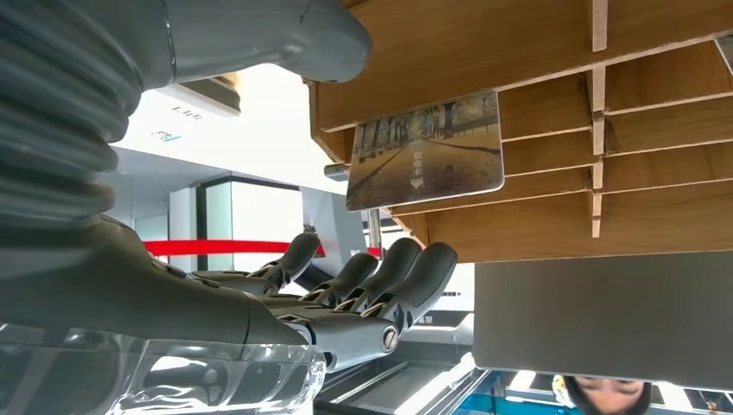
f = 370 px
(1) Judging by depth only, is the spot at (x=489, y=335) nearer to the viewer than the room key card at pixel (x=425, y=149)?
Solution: no
